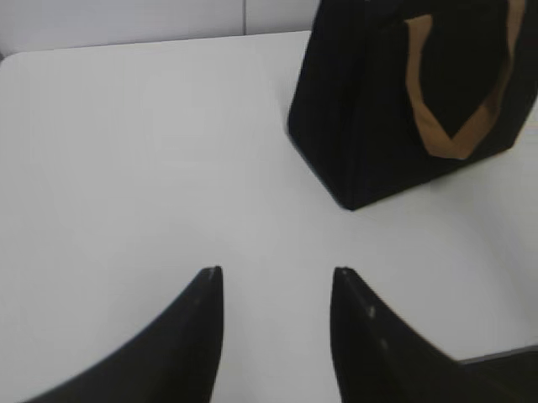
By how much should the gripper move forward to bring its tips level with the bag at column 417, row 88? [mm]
about 280 mm

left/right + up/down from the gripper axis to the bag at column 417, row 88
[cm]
right: 12.8 cm, up: 2.5 cm

